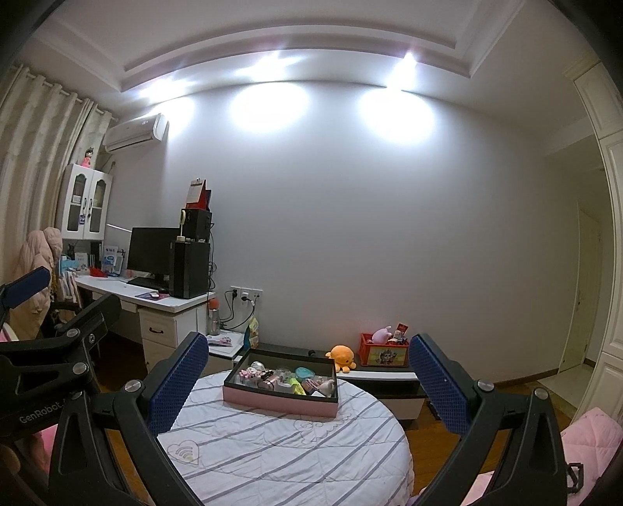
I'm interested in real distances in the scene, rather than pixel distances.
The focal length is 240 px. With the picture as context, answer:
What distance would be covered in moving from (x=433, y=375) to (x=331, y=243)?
1574 millimetres

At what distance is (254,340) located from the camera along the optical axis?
1.563 metres

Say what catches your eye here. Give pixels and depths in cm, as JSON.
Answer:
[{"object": "pink box", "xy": [278, 403], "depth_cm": 49.9}, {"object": "round worktop", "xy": [288, 459], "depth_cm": 33.9}]

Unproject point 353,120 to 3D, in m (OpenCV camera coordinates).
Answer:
(0.369, -1.146, 1.598)

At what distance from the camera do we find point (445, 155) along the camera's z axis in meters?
1.547

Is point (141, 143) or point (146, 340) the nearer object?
point (146, 340)

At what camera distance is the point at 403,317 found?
1623mm

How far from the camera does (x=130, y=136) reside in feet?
5.338

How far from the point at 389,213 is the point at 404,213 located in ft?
0.394

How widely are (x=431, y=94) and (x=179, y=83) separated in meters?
2.294

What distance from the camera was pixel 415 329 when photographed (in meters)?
1.618

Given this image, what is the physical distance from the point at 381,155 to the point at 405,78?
78.0 centimetres

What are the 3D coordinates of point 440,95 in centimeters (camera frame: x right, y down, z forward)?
(117.9, -151.2, 146.3)

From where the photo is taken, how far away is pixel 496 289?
1547 millimetres

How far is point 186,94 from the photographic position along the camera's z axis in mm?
1717

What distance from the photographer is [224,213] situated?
1701 millimetres

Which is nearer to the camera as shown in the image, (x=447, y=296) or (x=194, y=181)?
(x=194, y=181)

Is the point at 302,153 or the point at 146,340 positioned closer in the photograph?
the point at 146,340
